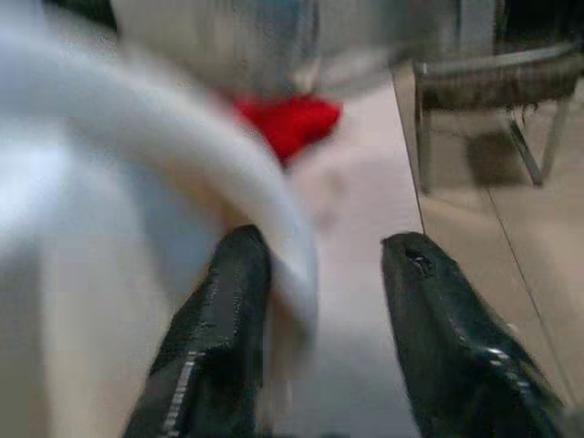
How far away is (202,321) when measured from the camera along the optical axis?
0.062 metres

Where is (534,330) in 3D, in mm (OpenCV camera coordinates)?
(584, 274, 891)

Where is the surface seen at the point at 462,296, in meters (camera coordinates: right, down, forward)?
(0.030, 0.014, 0.065)

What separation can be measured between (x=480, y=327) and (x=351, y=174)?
281 millimetres

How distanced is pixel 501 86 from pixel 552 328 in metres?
0.616

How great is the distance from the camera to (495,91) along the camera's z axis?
0.949m

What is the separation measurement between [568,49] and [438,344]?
1.167 meters

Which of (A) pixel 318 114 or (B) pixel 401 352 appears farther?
(A) pixel 318 114

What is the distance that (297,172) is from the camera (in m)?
0.357

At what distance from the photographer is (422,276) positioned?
0.070 metres

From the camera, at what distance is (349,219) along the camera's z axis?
295 mm

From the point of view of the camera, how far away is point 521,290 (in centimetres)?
95.8

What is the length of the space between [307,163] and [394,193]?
0.321ft

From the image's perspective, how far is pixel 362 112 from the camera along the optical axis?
411 mm

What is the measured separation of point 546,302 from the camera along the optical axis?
0.925m

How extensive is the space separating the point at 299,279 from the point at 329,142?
0.310 metres

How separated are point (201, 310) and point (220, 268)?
0.011 meters

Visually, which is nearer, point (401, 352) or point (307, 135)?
point (401, 352)

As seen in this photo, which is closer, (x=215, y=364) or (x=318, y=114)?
(x=215, y=364)

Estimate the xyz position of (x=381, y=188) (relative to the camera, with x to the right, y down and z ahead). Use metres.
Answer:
(0.073, -0.026, 0.312)

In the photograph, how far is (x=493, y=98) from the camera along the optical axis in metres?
0.960
